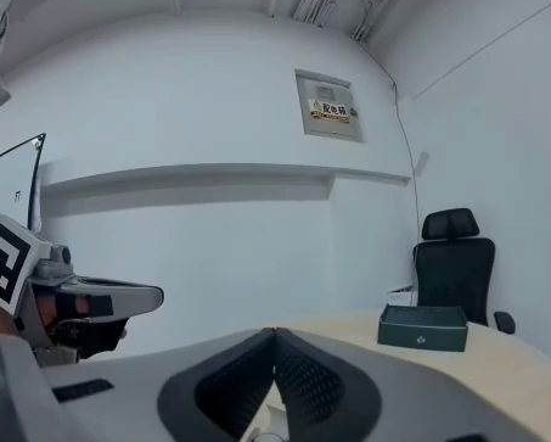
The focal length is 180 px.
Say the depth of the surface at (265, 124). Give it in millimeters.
960 millimeters

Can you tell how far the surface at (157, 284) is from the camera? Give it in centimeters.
83 centimeters

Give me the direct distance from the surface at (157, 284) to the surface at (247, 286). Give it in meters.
0.48 meters

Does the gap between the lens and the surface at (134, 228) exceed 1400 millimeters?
nope

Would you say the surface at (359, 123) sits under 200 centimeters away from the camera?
yep

